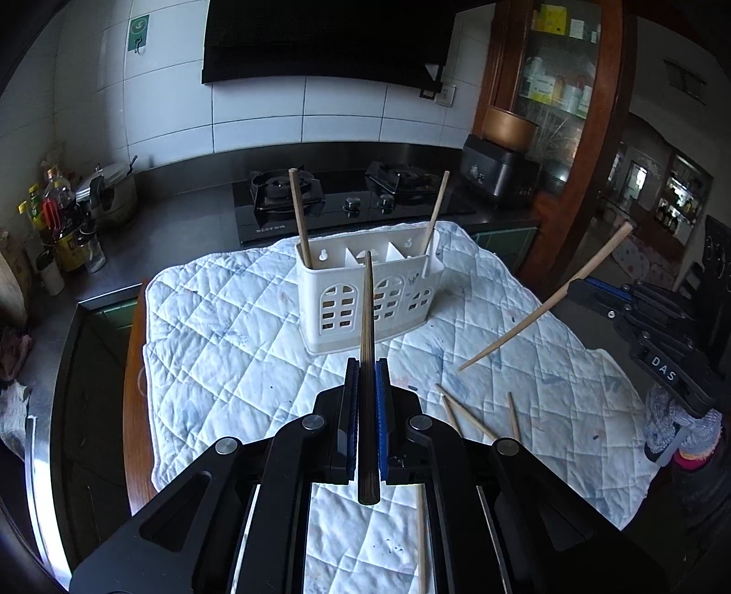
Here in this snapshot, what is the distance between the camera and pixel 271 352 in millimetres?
368

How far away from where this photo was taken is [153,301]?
39.4 centimetres

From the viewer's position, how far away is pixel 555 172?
946 millimetres

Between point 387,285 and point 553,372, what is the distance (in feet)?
1.070

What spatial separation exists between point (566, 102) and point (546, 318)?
101.4 cm

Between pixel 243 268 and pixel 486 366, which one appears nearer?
pixel 486 366

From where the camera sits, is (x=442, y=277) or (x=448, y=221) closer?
(x=442, y=277)

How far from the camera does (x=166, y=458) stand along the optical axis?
0.222 m

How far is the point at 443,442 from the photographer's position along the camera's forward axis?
0.220 ft

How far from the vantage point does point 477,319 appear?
0.466 m

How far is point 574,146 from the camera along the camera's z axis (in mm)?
810

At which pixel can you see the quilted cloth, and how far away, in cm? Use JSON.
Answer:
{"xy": [219, 338], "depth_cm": 37.1}

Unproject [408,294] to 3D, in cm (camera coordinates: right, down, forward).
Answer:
(5.1, -0.2, 36.5)

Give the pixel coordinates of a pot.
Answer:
(116, 199)

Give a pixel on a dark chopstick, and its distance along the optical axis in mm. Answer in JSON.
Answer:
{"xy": [367, 347], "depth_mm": 135}

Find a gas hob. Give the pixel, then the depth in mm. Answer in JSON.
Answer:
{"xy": [347, 201], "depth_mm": 745}

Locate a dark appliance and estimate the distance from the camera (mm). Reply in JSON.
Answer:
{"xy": [498, 173], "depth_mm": 888}

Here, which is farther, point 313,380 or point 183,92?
point 183,92

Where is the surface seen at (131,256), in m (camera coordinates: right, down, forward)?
(-0.590, -0.097, 0.511)

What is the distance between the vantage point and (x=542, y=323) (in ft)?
1.554

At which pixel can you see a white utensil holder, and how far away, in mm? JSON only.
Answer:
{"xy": [406, 280], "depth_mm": 343}

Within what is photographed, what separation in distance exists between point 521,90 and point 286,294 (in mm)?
1352

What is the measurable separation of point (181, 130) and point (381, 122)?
2.544 ft
